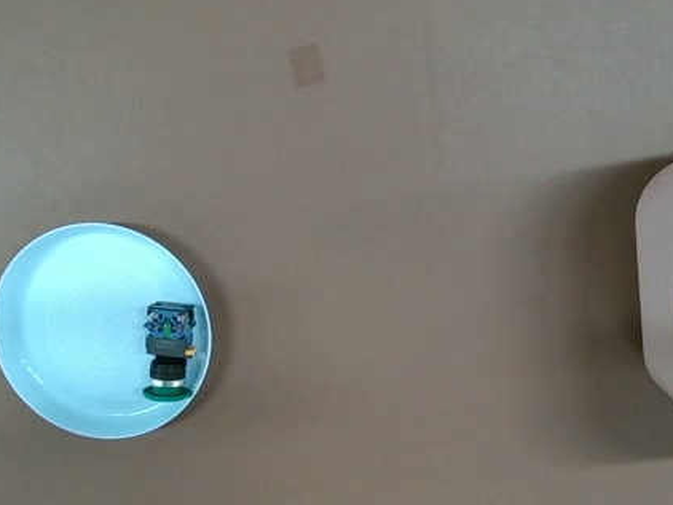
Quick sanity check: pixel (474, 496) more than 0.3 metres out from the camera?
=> Yes.
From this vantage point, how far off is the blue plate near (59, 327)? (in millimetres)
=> 525 millimetres.
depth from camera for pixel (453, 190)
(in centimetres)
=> 50.4 centimetres.
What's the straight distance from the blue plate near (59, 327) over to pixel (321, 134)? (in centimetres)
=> 27.7 centimetres.
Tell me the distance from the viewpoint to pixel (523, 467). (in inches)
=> 20.9 inches.
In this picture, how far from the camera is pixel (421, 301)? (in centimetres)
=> 51.5 centimetres.
